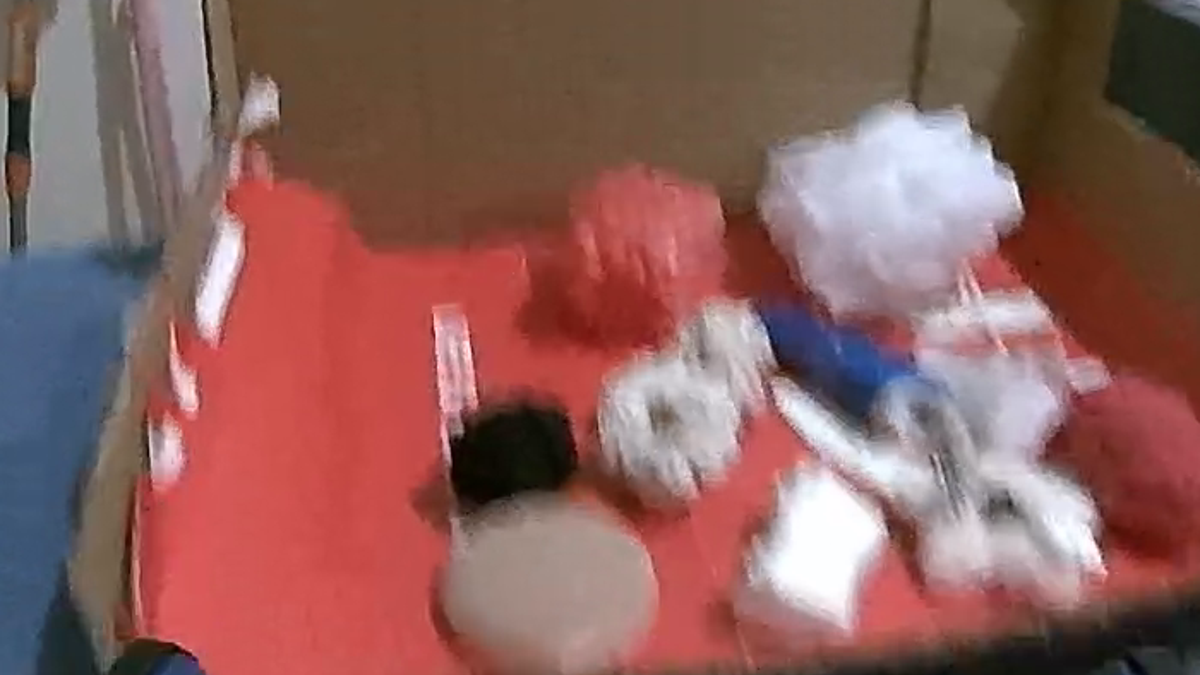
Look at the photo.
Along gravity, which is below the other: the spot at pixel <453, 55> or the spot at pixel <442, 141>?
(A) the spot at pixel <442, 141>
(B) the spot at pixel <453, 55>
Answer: (A) the spot at pixel <442, 141>
